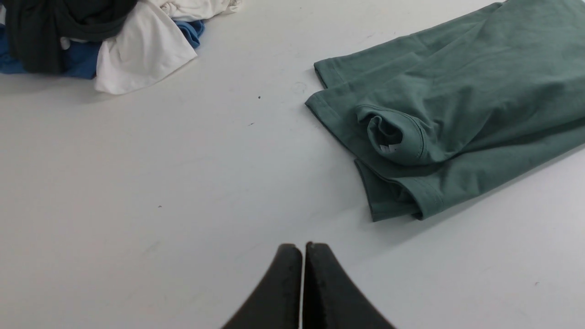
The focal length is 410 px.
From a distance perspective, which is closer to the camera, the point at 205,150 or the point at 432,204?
the point at 432,204

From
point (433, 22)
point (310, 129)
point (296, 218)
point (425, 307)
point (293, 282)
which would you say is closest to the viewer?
point (293, 282)

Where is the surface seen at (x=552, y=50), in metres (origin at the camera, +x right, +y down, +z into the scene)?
(0.270, -0.125, 0.434)

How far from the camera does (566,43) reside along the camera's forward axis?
44.2 centimetres

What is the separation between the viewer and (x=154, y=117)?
528 millimetres

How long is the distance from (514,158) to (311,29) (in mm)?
339

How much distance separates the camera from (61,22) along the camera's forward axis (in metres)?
0.550

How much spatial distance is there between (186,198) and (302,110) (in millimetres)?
171

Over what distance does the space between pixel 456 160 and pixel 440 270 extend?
108 millimetres

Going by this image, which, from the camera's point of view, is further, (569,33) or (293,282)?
(569,33)

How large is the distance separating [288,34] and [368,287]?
1.290 feet

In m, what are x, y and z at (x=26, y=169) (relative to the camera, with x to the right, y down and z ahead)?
(-0.325, 0.000, 0.502)

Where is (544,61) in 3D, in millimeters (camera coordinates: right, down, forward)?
(255, -111, 424)

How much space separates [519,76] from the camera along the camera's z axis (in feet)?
1.353

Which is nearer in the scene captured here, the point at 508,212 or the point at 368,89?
the point at 508,212

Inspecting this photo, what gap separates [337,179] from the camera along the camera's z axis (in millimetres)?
426

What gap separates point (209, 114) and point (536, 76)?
36.2cm

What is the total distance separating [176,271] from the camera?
0.388m

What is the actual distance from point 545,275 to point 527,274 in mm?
14

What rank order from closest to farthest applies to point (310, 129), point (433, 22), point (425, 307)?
1. point (425, 307)
2. point (310, 129)
3. point (433, 22)

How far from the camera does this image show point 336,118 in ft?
1.552

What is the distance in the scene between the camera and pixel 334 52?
0.558 m

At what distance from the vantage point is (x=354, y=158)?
0.440 metres
